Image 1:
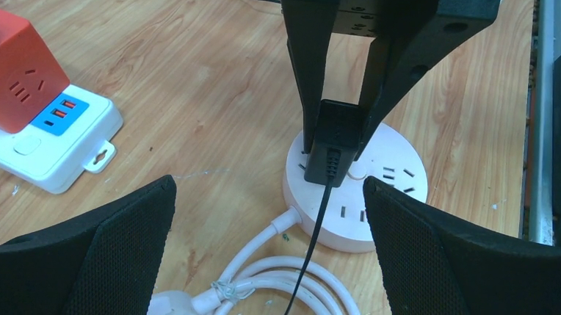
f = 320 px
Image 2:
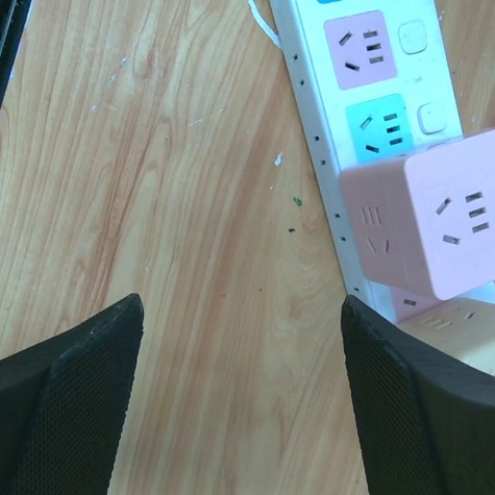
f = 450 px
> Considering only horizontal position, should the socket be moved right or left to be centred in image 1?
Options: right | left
right
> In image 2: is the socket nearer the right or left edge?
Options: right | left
right
